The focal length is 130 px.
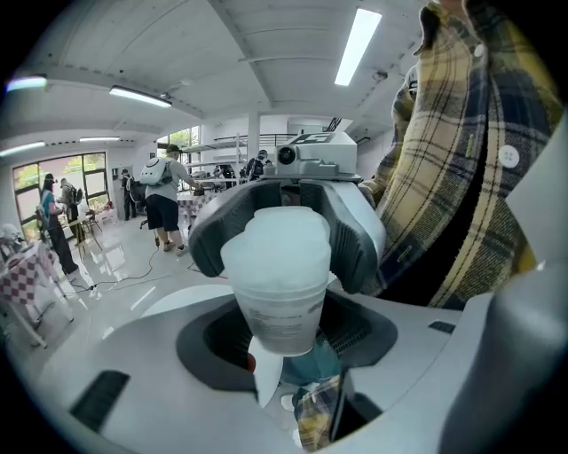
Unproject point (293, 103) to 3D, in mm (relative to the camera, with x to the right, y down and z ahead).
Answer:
(187, -2857, 2466)

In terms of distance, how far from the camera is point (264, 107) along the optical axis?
2.51m

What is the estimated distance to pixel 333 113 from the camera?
8.195 feet

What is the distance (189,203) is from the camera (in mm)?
1745

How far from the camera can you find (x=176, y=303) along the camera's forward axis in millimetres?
379

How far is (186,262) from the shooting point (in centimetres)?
160.0

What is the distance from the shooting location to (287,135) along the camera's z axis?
765.8 cm

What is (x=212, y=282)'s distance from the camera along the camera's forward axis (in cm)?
134.9

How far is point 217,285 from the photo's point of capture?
0.50m

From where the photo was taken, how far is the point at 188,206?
1769mm

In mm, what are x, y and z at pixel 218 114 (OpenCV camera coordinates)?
(-1713, -2882, 2663)
